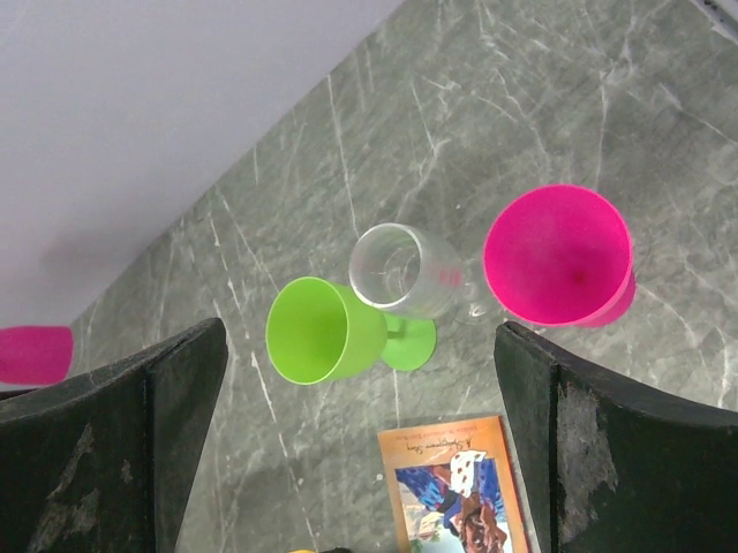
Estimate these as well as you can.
Distance from the fingertips to the orange book: 34 cm.
